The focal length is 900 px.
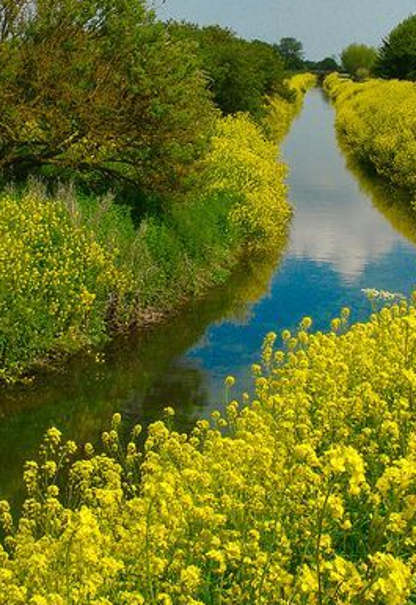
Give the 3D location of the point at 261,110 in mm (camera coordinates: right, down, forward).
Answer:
(1770, -6365, 29493)

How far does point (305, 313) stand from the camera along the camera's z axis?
43.1 ft

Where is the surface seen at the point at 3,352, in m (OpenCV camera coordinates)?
(-2.32, 0.56, 10.40)

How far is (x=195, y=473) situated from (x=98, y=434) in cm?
524

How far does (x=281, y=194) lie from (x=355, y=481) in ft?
59.6

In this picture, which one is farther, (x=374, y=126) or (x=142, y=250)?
(x=374, y=126)

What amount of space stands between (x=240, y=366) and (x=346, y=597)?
307 inches

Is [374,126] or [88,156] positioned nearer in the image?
[88,156]

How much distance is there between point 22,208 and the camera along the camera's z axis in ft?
39.7

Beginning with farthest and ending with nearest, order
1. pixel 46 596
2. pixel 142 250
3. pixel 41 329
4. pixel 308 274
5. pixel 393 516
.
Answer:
pixel 308 274, pixel 142 250, pixel 41 329, pixel 46 596, pixel 393 516

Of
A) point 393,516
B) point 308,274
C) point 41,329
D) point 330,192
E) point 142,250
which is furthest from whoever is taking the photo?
point 330,192

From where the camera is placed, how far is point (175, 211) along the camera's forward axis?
15.0 metres

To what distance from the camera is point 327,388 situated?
5.79m

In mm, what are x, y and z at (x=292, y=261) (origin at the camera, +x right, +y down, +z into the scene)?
(1569, -757, 16583)

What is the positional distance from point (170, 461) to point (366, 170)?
25380 mm

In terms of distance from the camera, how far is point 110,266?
12.0 meters

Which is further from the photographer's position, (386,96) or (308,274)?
(386,96)

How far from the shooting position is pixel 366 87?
56687mm

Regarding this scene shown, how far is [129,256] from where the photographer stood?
1280 centimetres

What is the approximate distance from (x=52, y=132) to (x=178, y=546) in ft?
33.4

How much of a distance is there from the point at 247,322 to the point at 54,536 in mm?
7822

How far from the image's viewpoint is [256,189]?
1846 cm

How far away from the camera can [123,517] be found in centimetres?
483
